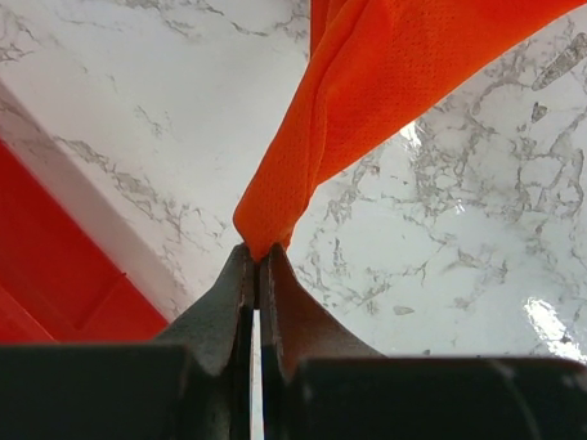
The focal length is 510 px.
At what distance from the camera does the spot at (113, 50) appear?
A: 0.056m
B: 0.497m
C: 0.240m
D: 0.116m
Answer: C
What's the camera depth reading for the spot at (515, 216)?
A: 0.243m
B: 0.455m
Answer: A
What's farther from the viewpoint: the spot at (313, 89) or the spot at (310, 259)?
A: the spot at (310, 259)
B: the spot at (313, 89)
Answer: A
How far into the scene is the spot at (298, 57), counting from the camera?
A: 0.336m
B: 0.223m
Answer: B
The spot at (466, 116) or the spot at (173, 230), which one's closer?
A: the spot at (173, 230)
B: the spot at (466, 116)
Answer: B
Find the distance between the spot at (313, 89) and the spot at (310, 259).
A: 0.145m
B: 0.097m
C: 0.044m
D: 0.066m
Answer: A
